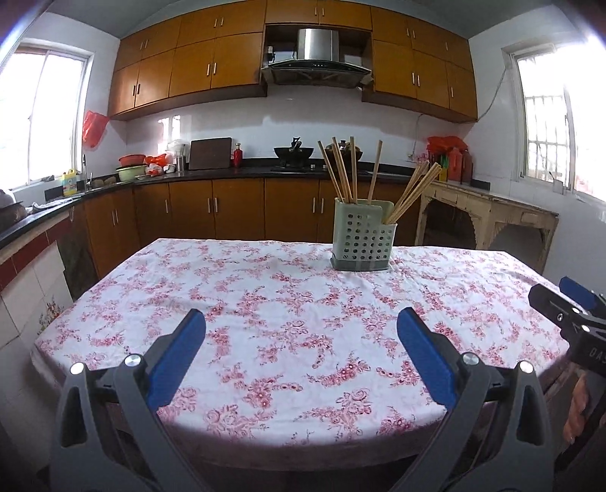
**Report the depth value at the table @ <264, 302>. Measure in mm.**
Close to 367mm.

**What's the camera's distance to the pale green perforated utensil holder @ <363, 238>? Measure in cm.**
It's about 46.5cm away.

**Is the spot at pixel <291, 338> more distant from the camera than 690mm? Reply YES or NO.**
NO

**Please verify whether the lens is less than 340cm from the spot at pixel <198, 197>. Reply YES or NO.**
YES

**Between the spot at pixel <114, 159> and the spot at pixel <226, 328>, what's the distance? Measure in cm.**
Estimated: 260.5cm.

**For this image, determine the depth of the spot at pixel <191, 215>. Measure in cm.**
I'd estimate 162.2cm.

